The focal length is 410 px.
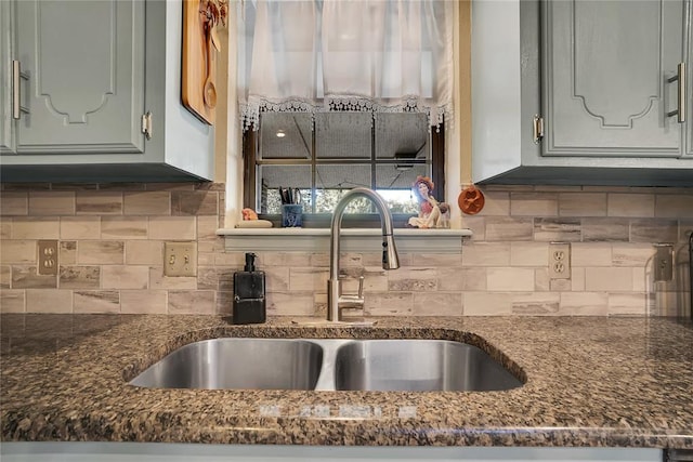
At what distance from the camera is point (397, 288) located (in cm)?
132

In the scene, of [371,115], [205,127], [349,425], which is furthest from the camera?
[371,115]

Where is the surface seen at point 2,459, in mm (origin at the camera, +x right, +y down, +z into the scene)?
(-535, 356, 637)

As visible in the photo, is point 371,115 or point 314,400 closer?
point 314,400

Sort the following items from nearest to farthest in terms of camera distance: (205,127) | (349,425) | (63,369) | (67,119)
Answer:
(349,425), (63,369), (67,119), (205,127)

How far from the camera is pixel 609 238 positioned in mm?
1309

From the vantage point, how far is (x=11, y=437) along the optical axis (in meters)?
0.59

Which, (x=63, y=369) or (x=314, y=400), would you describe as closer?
(x=314, y=400)

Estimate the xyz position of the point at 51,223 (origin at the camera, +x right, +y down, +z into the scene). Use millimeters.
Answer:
(-962, -25, 1334)

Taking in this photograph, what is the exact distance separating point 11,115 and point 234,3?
75 centimetres

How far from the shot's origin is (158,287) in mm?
1322

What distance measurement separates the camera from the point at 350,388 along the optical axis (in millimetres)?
1103

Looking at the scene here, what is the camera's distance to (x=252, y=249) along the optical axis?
1.32 meters

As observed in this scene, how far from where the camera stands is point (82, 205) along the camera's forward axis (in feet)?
4.36

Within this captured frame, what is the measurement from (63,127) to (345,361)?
37.2 inches

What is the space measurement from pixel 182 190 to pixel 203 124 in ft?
0.74

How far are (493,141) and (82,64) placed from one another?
110cm

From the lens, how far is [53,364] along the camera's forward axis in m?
0.82

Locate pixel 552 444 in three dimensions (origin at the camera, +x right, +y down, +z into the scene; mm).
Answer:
(289, 298, 572)

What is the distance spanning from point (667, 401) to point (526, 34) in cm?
85

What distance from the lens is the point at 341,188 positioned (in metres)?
1.54

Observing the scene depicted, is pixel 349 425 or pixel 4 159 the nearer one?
pixel 349 425

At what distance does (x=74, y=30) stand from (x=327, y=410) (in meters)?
1.09
